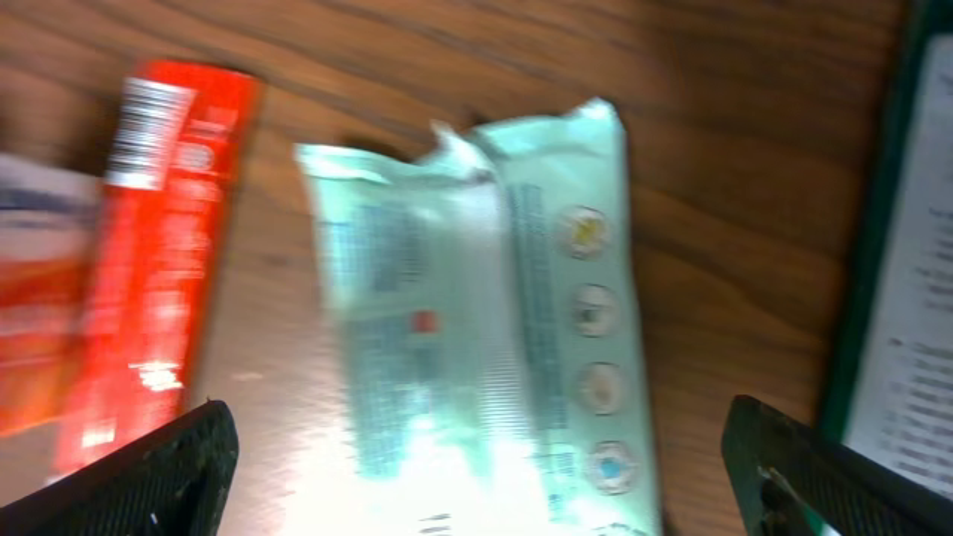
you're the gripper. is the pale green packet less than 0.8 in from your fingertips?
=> No
